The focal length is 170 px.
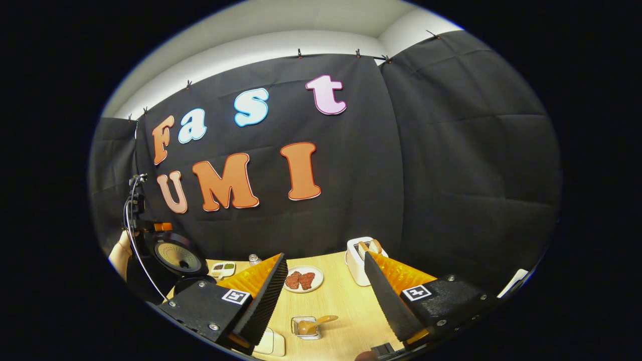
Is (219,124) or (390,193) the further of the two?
(390,193)

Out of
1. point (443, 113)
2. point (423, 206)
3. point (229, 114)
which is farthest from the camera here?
point (423, 206)

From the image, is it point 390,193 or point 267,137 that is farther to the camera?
point 390,193

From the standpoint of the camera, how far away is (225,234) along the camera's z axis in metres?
0.750

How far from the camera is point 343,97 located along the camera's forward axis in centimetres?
75.4

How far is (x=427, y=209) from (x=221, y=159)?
1.105m

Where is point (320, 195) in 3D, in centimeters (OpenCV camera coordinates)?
(-0.9, 6.6, 77.6)

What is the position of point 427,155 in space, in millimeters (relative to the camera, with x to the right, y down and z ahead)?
(539, -165, 690)

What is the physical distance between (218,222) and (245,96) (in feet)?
2.560

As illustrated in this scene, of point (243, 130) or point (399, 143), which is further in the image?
point (399, 143)

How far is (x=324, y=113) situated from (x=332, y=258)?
831 millimetres

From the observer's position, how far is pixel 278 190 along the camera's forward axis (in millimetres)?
746

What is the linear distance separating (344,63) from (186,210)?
4.615ft

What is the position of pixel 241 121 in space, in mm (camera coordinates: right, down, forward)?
(-400, -352, 663)

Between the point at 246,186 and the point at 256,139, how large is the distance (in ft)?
0.859

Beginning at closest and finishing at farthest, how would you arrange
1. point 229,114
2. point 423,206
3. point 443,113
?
point 443,113
point 229,114
point 423,206

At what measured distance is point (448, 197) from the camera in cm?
59.1

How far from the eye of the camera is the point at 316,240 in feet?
2.641

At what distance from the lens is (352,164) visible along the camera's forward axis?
31.12 inches

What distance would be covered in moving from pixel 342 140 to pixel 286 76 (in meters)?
0.506

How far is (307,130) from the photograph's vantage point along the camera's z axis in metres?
0.725

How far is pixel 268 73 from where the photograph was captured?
640mm

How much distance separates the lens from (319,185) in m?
0.768
